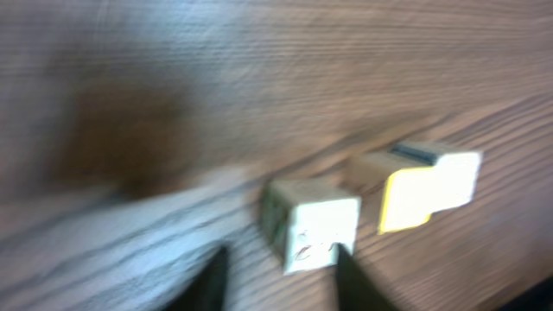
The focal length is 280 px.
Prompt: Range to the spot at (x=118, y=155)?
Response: 0.103 metres.

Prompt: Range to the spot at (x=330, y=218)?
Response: 0.112 metres.

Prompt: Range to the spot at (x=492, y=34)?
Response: 0.167 metres.

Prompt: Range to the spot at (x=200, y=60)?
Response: 0.106 metres.

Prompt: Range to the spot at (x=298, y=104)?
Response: 0.127 metres.

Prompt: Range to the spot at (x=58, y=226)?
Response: 0.100 metres.

